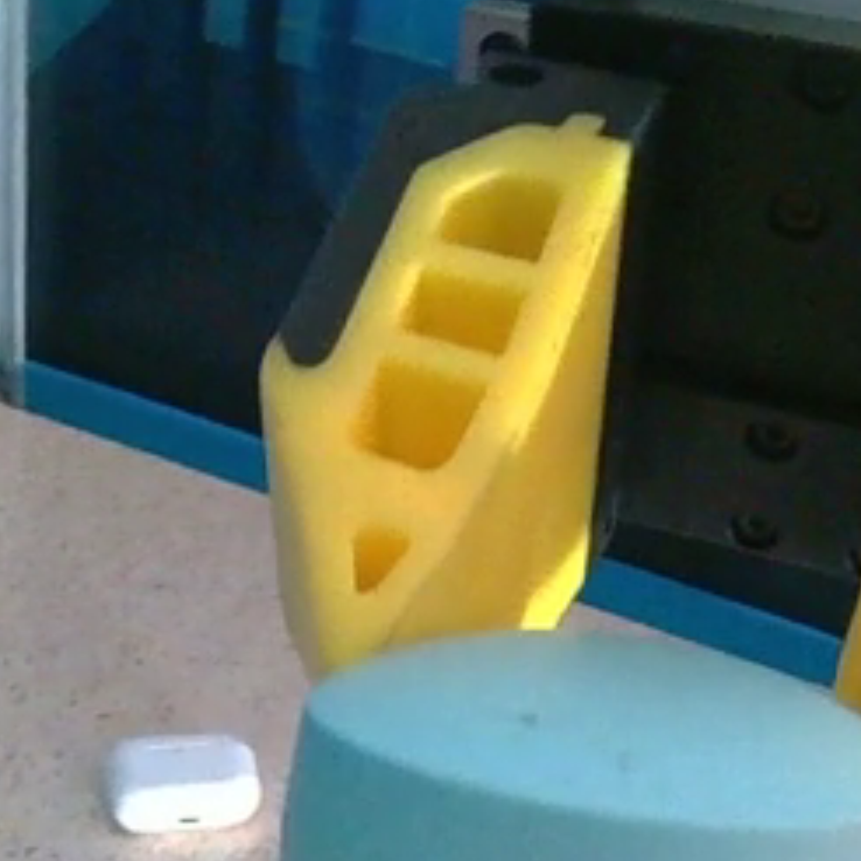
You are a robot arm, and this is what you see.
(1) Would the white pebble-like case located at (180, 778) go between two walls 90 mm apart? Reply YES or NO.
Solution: YES
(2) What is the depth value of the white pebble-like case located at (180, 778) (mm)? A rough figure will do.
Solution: 530 mm
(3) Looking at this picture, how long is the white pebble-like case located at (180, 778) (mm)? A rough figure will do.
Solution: 59 mm
